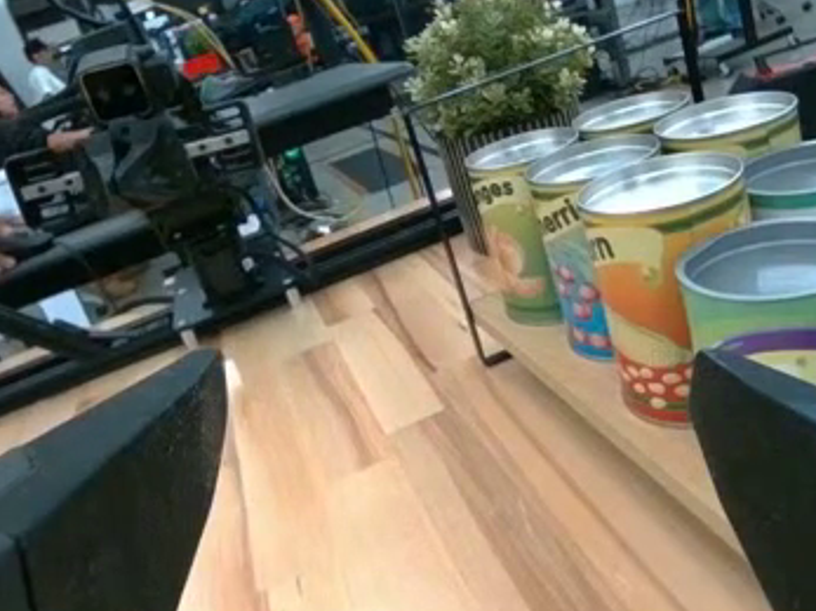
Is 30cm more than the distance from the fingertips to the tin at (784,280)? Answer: Yep.
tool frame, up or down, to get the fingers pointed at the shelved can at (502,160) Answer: Down.
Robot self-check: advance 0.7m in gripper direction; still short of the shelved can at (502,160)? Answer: Nope.
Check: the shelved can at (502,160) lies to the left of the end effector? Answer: Nope.
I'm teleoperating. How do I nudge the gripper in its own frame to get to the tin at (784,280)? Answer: Right: 11.8cm, down: 4.4cm, forward: 13.9cm.
